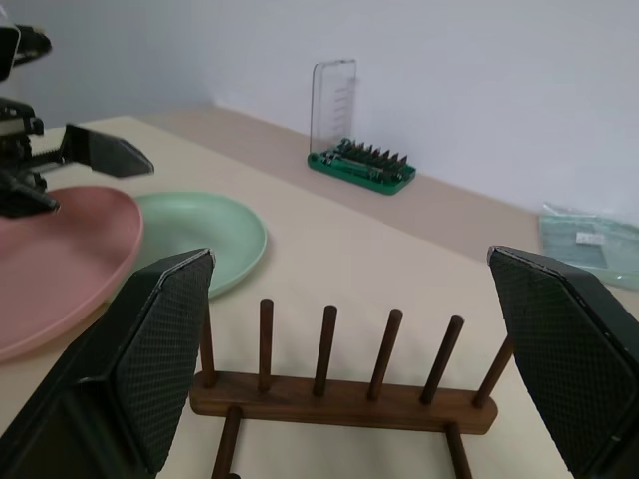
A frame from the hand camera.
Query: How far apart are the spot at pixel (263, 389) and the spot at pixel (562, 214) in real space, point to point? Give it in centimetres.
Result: 48.4
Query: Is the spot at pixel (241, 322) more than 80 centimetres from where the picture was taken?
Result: no
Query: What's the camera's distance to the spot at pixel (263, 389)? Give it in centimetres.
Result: 25.9
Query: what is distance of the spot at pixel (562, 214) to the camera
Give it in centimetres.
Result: 53.7
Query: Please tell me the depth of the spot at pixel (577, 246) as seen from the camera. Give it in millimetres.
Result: 471
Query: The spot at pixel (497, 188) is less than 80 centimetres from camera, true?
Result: yes
